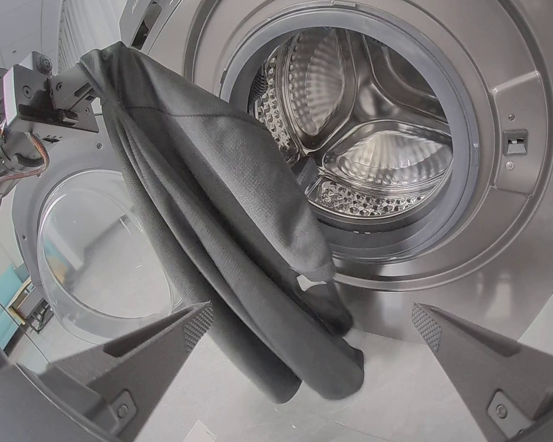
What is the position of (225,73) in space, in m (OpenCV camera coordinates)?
(-0.066, -0.173, 0.220)

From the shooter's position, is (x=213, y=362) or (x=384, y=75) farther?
(x=213, y=362)

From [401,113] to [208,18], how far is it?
0.399 metres

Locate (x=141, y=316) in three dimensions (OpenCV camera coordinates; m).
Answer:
(-0.289, 0.206, 0.407)

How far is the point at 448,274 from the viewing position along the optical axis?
0.736 ft

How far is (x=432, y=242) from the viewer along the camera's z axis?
21.0 cm

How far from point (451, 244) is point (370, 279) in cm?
15.3

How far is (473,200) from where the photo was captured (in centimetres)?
15.3

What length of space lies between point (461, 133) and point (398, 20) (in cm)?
10.5

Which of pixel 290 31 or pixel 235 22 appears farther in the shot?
pixel 235 22

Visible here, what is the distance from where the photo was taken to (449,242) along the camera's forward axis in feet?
0.647

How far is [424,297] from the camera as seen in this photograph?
0.276 meters

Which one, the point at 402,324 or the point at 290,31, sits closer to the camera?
the point at 290,31

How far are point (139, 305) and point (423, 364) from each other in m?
0.613

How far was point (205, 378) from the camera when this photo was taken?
1.936ft

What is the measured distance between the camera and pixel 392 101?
14.30 inches

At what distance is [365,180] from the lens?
50.1 centimetres
